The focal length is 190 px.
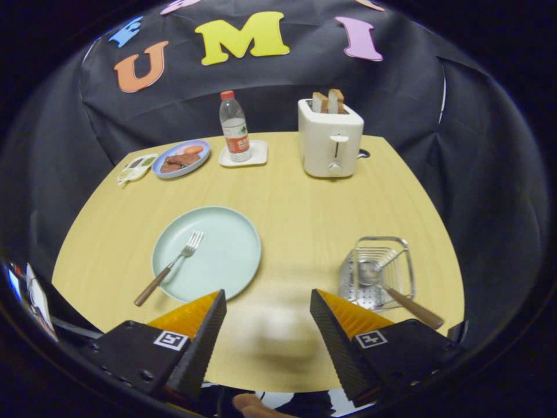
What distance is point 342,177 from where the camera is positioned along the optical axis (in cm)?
42.9

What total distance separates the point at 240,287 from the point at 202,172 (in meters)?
0.384

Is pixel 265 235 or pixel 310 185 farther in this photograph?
pixel 310 185

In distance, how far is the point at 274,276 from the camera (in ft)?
0.892

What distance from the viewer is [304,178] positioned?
43.5cm

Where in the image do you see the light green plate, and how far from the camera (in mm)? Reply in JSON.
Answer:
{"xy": [224, 262], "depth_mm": 289}

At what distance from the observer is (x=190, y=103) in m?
0.597

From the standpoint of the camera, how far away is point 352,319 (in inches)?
3.40

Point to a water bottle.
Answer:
(234, 125)

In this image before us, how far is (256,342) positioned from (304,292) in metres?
0.112

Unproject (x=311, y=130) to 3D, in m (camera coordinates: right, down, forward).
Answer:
(0.068, -0.179, 0.340)

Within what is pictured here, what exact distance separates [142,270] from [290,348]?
30.7 centimetres

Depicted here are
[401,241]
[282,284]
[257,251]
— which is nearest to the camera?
[401,241]

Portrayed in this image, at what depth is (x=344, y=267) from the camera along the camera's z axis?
0.801 feet

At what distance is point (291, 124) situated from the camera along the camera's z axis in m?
0.682

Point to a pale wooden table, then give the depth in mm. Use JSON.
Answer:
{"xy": [300, 197], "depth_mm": 395}

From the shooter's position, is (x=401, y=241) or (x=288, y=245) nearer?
(x=401, y=241)

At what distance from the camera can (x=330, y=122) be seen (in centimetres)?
31.2

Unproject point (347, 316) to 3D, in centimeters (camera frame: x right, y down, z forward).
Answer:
(4.4, 7.6, 9.2)

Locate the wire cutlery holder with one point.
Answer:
(378, 273)

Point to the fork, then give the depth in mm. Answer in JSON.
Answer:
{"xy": [172, 265], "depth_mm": 262}

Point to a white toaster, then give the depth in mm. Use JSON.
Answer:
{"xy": [329, 142], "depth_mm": 345}

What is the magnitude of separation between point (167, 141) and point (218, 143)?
1.167ft
